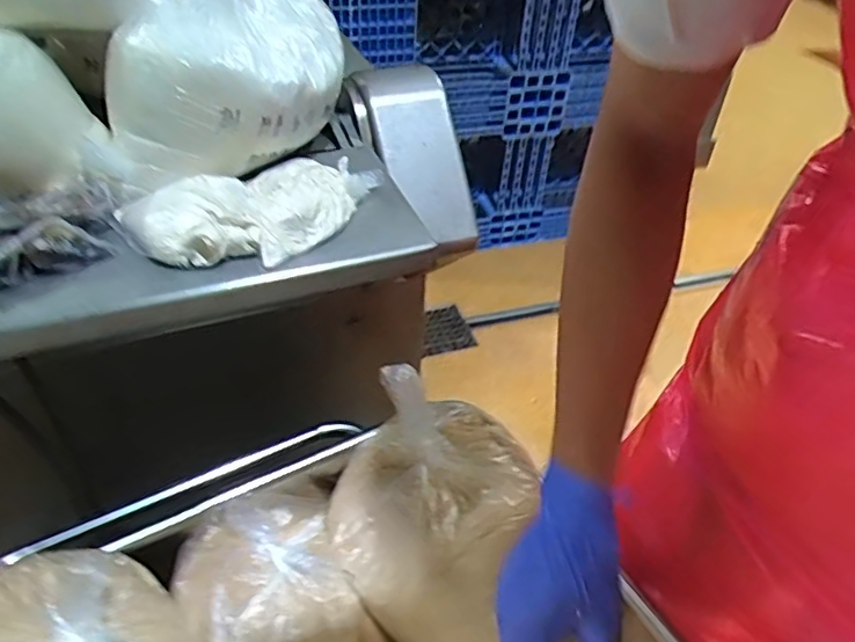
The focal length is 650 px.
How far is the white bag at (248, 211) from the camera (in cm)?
59.8
